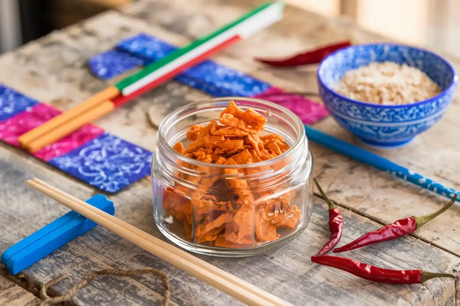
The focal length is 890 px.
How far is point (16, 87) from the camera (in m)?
0.655
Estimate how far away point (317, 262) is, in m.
0.474
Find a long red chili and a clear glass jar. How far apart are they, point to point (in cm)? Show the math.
Long red chili: at (377, 271), depth: about 45.9 cm
Clear glass jar: at (231, 189), depth: about 46.4 cm
Difference across the image: about 8.6 cm
Depth difference = 46.4 - 45.9 = 0.5 cm
Total distance = sqrt(difference across the image^2 + depth difference^2) = sqrt(8.6^2 + 0.5^2) = 8.6 cm
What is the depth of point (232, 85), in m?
0.649
